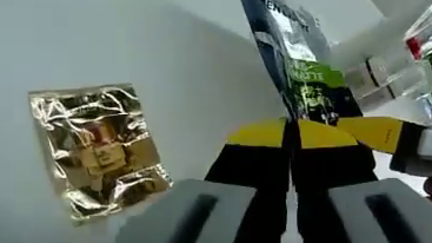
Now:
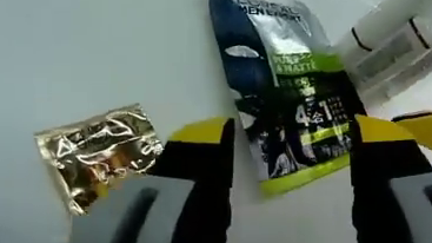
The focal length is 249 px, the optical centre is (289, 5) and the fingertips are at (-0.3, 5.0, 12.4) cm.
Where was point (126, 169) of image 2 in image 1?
[111, 141]
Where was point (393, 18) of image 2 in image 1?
[351, 55]
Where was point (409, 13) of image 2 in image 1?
[366, 53]
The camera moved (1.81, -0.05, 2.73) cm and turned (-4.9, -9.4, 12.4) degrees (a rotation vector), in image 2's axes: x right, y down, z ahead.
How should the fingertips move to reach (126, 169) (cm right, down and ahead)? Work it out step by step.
Match in image 1: (111, 141)
Lens distortion: too large to triangulate
Depth by eye ≈ 7.7 cm
Right of the camera ≈ -7.5 cm
Down from the camera ≈ 7.5 cm
Offset = (right, down, depth) - fingertips = (-7.5, 7.5, 7.7) - (-0.3, 5.0, 12.4) = (-7.2, 2.5, -4.7) cm
If I closed now, would that point be between the fingertips? no
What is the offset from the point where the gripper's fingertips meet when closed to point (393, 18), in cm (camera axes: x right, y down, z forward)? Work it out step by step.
Match in image 1: (351, 55)
Lens distortion: too large to triangulate
Depth by eye ≈ 18.3 cm
Right of the camera ≈ 8.2 cm
Down from the camera ≈ 1.0 cm
Offset = (right, down, depth) - fingertips = (8.2, 1.0, 18.3) - (-0.3, 5.0, 12.4) = (8.5, -4.0, 5.9) cm
If I closed now, would that point be between the fingertips? no
